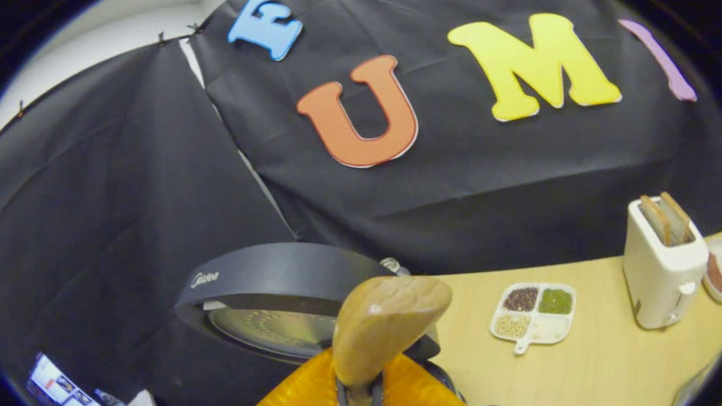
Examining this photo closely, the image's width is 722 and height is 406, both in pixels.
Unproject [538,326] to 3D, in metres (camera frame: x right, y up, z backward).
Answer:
(0.333, -0.240, -0.358)

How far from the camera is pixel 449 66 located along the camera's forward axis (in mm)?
542

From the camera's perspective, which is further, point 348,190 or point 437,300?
point 348,190

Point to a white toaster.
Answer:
[660, 269]

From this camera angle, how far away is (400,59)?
1.916 feet

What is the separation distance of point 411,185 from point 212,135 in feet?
2.087

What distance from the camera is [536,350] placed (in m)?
0.319

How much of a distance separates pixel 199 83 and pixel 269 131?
36.6cm

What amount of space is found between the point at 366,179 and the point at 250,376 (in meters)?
1.058

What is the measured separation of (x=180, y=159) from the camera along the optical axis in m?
0.704

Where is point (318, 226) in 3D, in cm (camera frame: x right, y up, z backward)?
(-14.3, -8.7, -88.4)

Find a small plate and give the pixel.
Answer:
(720, 274)

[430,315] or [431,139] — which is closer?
[430,315]

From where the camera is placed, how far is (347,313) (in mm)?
80

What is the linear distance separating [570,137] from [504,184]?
0.225 meters

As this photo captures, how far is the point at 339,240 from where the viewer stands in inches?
34.47

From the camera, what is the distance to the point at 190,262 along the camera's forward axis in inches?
31.50

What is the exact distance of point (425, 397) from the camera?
0.241 ft

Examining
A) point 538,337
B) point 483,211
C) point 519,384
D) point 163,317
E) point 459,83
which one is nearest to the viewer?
point 519,384
